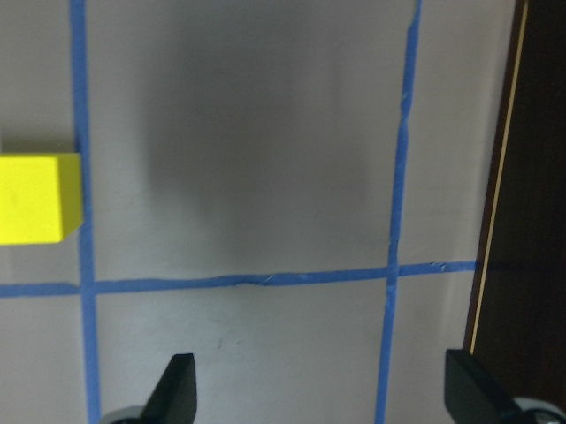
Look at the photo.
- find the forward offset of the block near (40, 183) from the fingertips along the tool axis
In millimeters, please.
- 79 millimeters
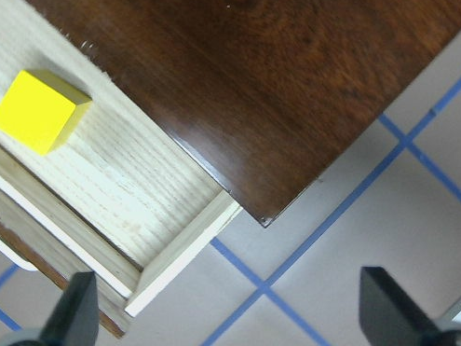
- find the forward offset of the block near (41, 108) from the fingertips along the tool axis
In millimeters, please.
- 176 millimeters
